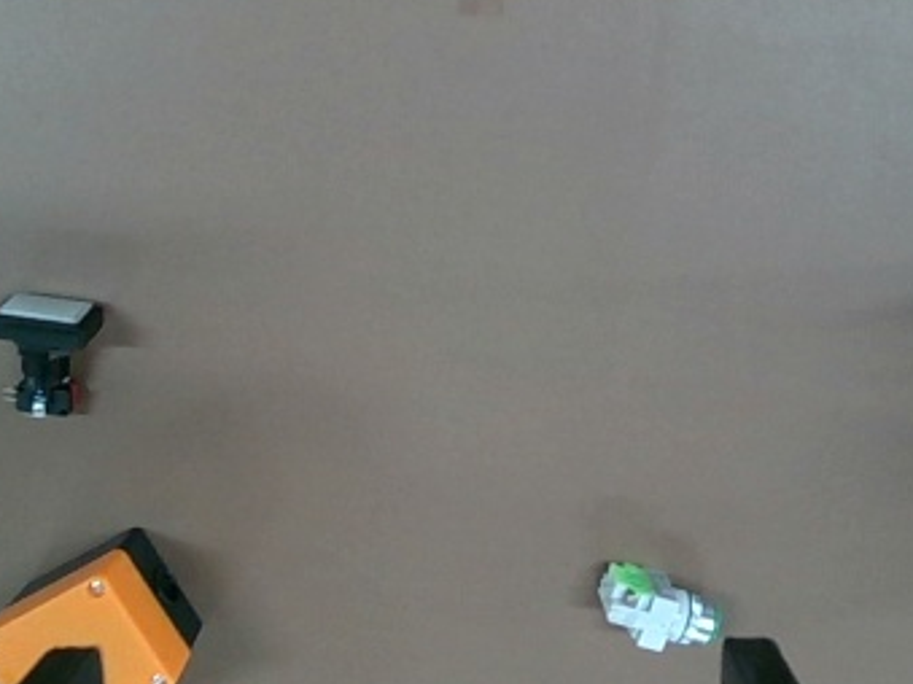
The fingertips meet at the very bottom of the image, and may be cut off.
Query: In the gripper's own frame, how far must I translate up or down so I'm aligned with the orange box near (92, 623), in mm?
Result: Down 142 millimeters.
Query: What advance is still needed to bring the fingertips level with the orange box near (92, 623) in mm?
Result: ~340 millimeters.
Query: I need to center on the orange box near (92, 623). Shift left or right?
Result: Left.
